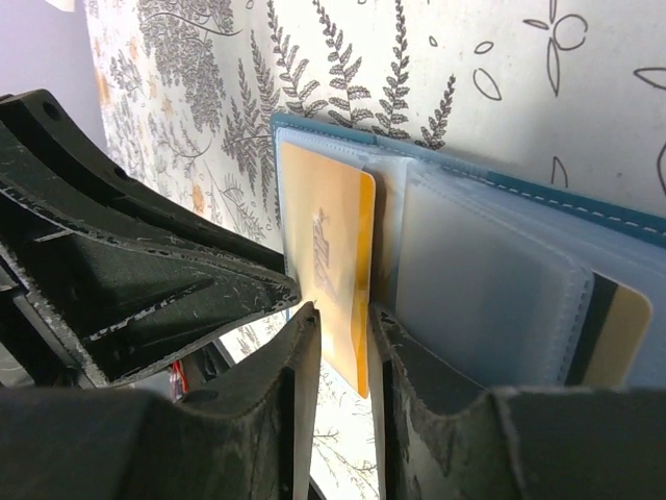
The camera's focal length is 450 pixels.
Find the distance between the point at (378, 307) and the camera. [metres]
0.134 metres
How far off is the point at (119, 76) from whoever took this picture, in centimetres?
39.7 centimetres
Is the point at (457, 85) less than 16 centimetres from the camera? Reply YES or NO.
YES
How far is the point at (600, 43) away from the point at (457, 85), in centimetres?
3.4 centimetres
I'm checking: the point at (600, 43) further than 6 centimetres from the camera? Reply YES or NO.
YES
